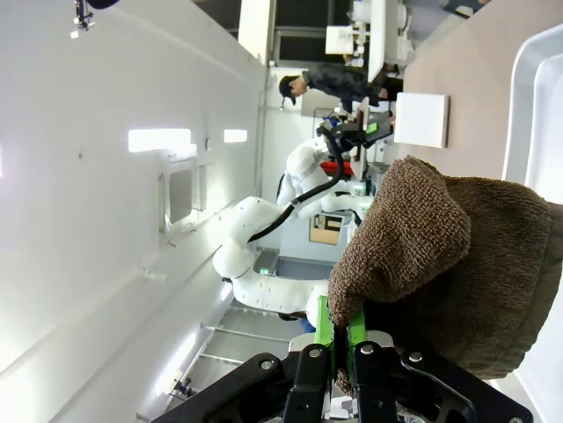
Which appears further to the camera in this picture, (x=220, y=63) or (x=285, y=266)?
(x=285, y=266)

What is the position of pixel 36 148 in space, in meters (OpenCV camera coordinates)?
(-1.309, -0.395, 1.375)

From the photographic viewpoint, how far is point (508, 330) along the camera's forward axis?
0.115 meters

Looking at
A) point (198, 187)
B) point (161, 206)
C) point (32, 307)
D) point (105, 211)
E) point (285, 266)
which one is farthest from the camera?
point (285, 266)

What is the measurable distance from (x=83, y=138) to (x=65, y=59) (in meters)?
0.534

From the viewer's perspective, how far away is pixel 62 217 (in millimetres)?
1650

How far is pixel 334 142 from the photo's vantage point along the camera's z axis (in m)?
0.958

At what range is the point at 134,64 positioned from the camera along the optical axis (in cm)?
211.9

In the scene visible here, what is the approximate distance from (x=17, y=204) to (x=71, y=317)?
0.849m

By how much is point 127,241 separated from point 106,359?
38.11 inches

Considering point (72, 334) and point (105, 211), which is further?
point (105, 211)

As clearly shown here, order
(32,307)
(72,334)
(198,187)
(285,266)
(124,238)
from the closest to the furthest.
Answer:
(32,307) → (72,334) → (124,238) → (198,187) → (285,266)

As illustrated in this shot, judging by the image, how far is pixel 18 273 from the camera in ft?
4.292

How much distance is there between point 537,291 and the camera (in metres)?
0.109

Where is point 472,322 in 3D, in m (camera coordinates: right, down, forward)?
(0.088, 0.046, 0.121)

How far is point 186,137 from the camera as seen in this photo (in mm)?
3229

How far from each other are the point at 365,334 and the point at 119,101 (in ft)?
8.062

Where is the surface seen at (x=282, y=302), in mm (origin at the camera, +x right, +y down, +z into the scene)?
(19, 241, 930)

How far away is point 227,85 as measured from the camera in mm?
4177

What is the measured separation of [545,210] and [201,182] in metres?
3.791

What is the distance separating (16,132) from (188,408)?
5.911 ft

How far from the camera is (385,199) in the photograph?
0.113 meters

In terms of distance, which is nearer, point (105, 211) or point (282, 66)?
point (105, 211)
